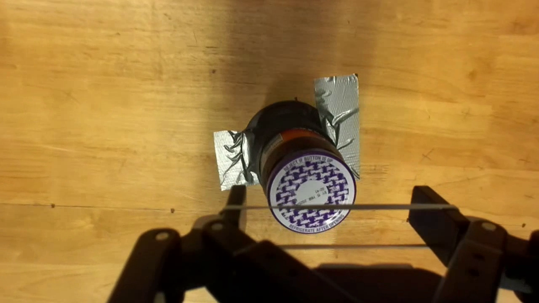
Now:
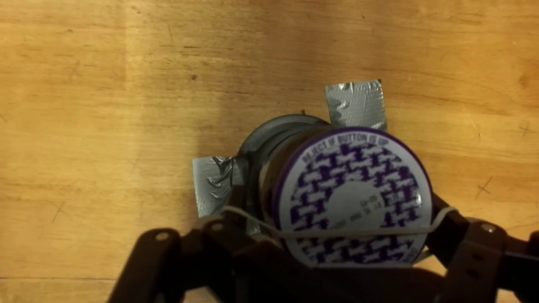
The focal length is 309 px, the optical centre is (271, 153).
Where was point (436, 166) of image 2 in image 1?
[392, 140]
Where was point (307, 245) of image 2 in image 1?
[284, 212]
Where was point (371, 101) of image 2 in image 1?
[348, 91]
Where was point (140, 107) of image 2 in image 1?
[174, 93]
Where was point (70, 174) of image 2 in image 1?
[128, 141]
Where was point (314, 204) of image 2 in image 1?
[289, 191]
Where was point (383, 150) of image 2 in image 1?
[329, 164]
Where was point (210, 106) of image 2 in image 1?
[226, 93]
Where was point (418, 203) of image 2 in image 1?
[347, 192]
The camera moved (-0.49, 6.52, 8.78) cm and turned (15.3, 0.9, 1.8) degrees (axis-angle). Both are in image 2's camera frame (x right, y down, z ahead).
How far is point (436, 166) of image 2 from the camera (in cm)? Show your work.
Same point in image 1: (392, 140)
Lens distortion: small
With the camera's turn undone = (392, 140) rotated by (-15.3, -0.9, -1.8) degrees = (390, 220)
Parallax in y = 220 - 166 = 54 px
Pixels from centre = 220 - 153 = 67 px
Depth = (focal length · move down - pixels from centre · move ahead) / parallax = (309 · 6.52 - 67 · 8.78) / 54 = (2014.68 - 588.26) / 54 = 1426.42 / 54 = 26.4 cm
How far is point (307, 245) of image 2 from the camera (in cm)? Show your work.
Same point in image 1: (284, 212)
Lens distortion: small
With the camera's turn undone = (284, 212) rotated by (-15.3, -0.9, -1.8) degrees = (284, 304)
Parallax in y = 304 - 245 = 59 px
Pixels from centre = 304 - 153 = 151 px
Depth = (focal length · move down - pixels from centre · move ahead) / parallax = (309 · 6.52 - 151 · 8.78) / 59 = (2014.68 - 1325.78) / 59 = 688.9 / 59 = 11.7 cm
